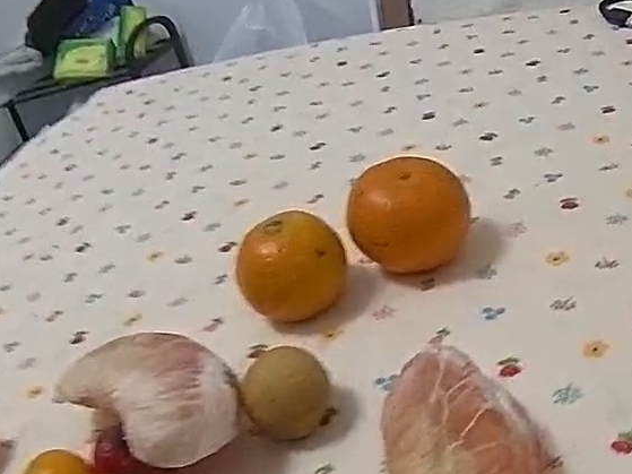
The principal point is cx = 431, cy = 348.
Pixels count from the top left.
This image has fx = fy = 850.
What is the position of the peeled pomelo segment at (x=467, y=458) expressed in the camera frame? Axes: x forward, y left, z up. Answer in metres.
0.201, -0.007, -0.036
